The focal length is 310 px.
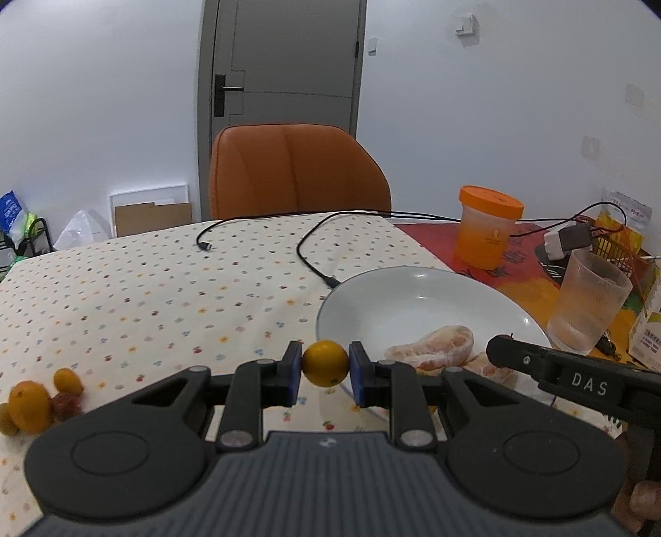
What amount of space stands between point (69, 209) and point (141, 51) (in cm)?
91.7

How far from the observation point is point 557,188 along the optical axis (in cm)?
62.2

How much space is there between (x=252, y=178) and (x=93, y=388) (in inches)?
19.07

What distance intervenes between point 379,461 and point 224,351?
0.696 feet

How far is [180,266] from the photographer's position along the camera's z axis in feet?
1.16

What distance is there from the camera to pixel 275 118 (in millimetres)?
1448

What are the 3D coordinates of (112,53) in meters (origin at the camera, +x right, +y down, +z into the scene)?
(-1.073, -1.106, 0.933)

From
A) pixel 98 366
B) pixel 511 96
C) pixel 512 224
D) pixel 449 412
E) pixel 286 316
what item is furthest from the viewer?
pixel 511 96

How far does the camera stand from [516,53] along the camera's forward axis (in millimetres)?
599

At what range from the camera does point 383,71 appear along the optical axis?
1.27m

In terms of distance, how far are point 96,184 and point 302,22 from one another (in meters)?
1.38

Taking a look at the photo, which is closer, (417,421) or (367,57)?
(417,421)

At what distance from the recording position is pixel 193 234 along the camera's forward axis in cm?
43.5

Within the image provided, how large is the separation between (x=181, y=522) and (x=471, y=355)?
262 mm

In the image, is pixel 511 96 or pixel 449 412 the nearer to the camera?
pixel 449 412

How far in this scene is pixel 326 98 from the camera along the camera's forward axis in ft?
4.86

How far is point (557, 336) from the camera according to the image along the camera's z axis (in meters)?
0.27

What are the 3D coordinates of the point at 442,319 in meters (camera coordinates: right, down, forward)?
(0.113, 0.043, 0.287)

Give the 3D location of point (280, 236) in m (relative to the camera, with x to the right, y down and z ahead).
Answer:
(-0.070, -0.058, 0.448)

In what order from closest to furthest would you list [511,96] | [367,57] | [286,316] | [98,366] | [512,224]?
[98,366] < [286,316] < [512,224] < [511,96] < [367,57]

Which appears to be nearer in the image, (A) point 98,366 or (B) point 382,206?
(A) point 98,366

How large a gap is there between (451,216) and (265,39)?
1259mm

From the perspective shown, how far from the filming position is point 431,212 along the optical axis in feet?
3.82
